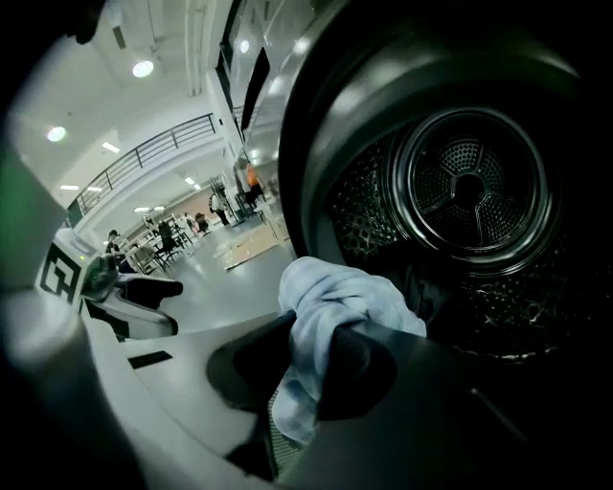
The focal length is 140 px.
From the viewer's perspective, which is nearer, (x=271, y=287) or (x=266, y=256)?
(x=271, y=287)

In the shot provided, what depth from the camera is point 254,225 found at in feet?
9.214

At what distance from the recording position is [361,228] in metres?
0.444

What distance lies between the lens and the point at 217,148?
11.719ft

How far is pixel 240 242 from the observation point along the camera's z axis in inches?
84.25

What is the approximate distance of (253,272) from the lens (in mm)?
1259

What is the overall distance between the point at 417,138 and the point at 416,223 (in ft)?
0.980

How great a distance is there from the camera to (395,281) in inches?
10.97

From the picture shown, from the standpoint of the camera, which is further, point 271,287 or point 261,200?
point 261,200

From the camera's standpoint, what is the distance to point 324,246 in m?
0.244

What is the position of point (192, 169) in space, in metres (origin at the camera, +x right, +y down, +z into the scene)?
(-3.863, -2.454, 3.827)

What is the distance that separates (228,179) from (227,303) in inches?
174.95

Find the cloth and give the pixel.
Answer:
(330, 292)

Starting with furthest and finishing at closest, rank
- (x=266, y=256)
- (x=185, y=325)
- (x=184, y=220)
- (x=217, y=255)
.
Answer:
(x=184, y=220) → (x=217, y=255) → (x=266, y=256) → (x=185, y=325)

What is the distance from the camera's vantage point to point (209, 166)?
4213 mm

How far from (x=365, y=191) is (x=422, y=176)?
211 millimetres

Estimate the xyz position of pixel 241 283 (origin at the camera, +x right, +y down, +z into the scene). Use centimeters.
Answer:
(-55.4, 35.7, 115.5)

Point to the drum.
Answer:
(474, 192)

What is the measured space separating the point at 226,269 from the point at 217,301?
522 millimetres
